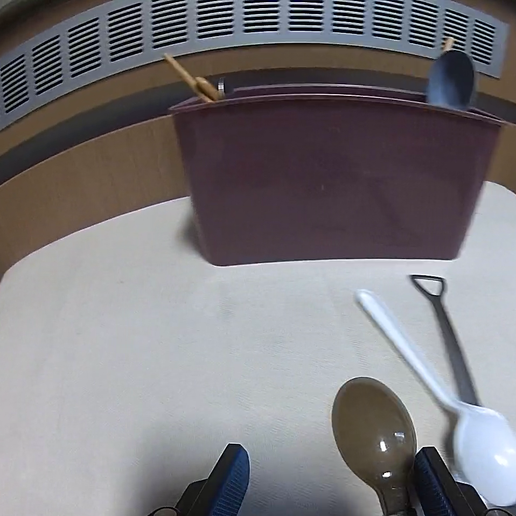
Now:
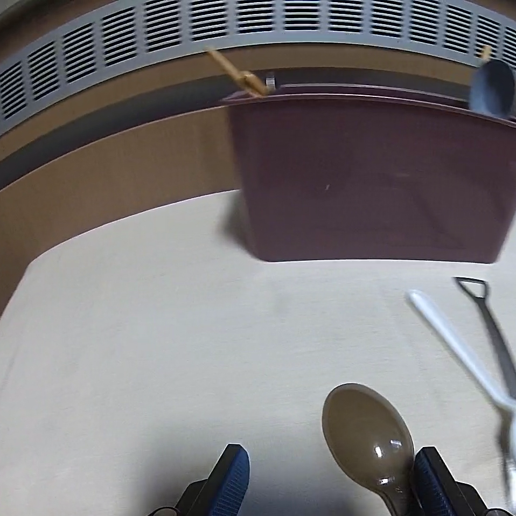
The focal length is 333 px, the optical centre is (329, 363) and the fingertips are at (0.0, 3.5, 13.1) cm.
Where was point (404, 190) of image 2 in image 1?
[360, 189]
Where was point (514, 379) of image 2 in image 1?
[465, 380]
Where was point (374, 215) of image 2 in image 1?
[324, 215]
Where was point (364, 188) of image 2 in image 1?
[312, 188]
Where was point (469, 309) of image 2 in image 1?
[423, 308]
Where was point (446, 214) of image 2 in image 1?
[399, 211]
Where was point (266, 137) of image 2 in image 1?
[214, 143]
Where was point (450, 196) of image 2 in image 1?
[402, 192]
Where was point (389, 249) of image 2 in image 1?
[341, 249]
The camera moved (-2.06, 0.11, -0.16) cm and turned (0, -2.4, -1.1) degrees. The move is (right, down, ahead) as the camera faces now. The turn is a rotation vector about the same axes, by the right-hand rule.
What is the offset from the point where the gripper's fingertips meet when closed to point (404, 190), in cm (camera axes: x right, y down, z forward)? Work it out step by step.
Same point in image 1: (360, 189)
Lens distortion: too large to triangulate
Depth by eye ~ 16.5 cm
Right of the camera ~ 4.2 cm
Down from the camera ~ -9.7 cm
From the fingertips = (right, down, depth) - fingertips = (4.2, -9.7, 16.5) - (0.0, 3.5, 13.1) = (4.2, -13.2, 3.4) cm
If I closed now, would that point be between the fingertips? no
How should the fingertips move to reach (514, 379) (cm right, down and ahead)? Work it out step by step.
Same point in image 1: (465, 380)
Lens distortion: too large to triangulate
Depth by eye ~ 14.8 cm
Right of the camera ~ 9.2 cm
Down from the camera ~ 0.8 cm
From the fingertips = (right, down, depth) - fingertips = (9.2, 0.8, 14.8) - (0.0, 3.5, 13.1) = (9.2, -2.7, 1.7) cm
If I closed now, would that point be between the fingertips? no
